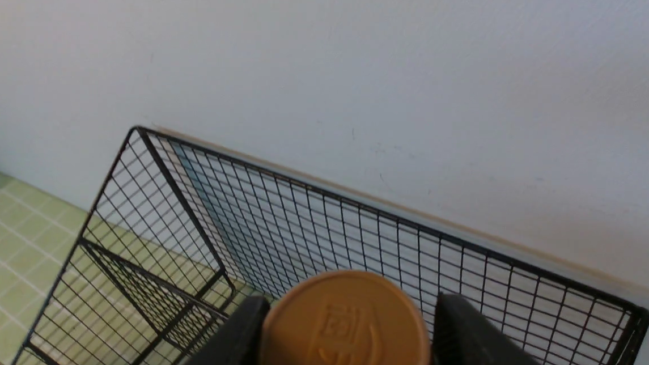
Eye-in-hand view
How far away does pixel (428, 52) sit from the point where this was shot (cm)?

22.7

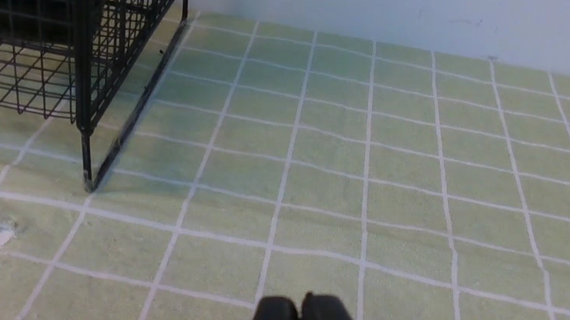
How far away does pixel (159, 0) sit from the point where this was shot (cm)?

47.8

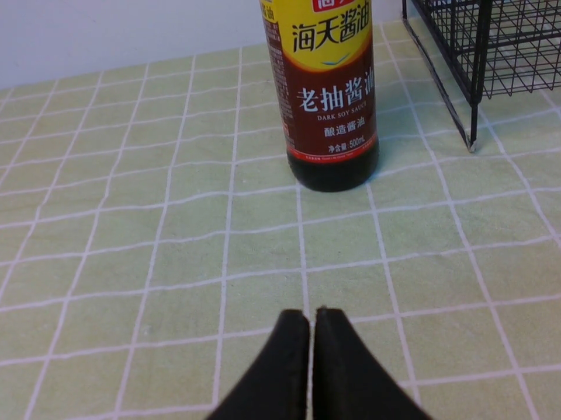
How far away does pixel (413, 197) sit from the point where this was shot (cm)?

34.1

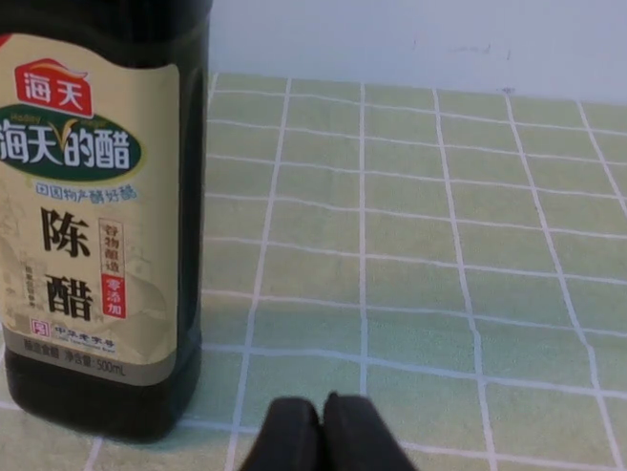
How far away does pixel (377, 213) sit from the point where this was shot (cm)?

47.1

